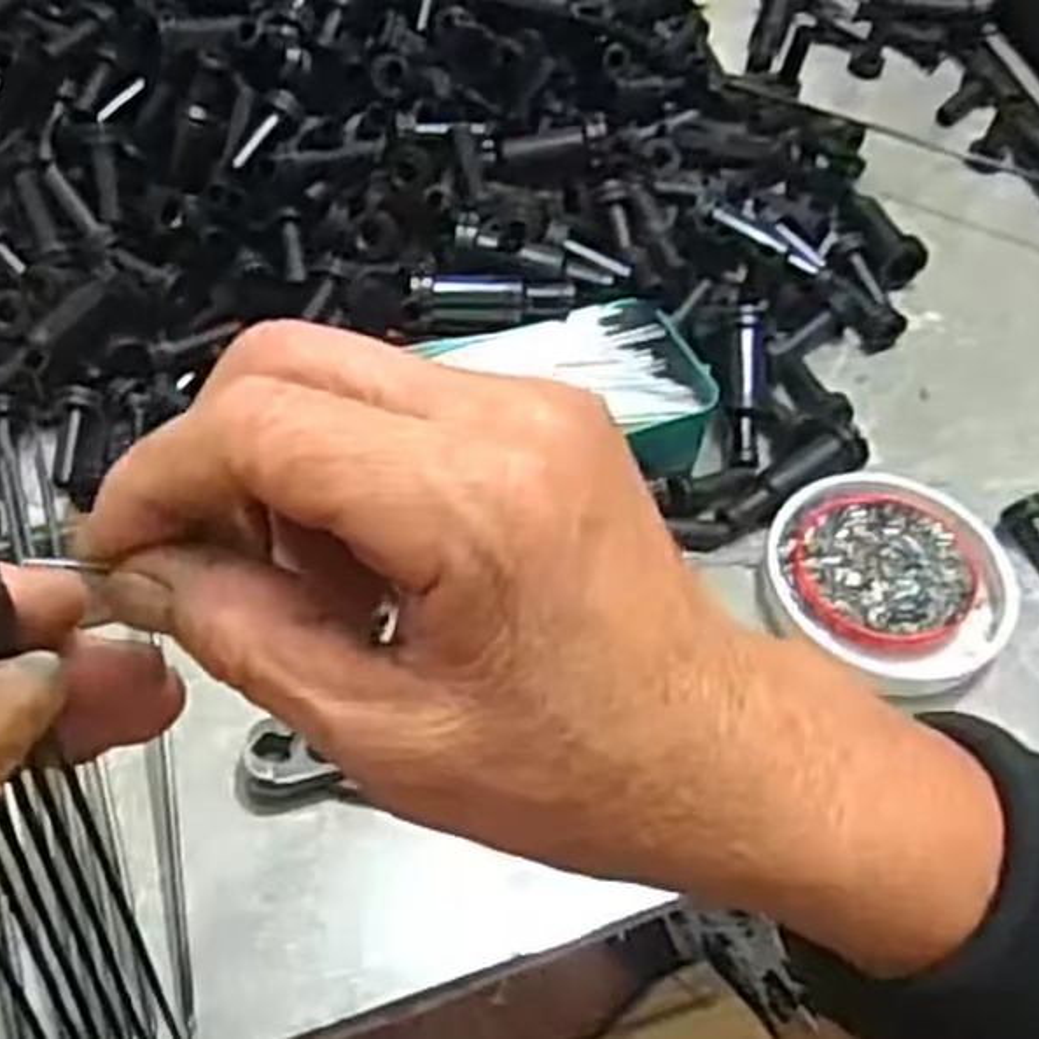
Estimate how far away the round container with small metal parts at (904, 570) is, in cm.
49.5
